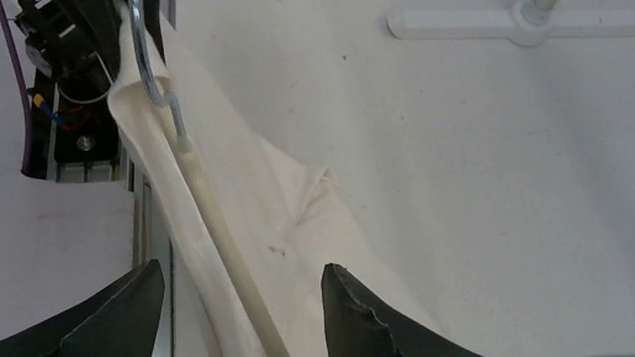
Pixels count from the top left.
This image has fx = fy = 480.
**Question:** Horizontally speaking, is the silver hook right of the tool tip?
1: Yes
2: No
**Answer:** 2: No

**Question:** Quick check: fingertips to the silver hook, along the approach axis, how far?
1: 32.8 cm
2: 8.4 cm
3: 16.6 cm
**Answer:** 2: 8.4 cm

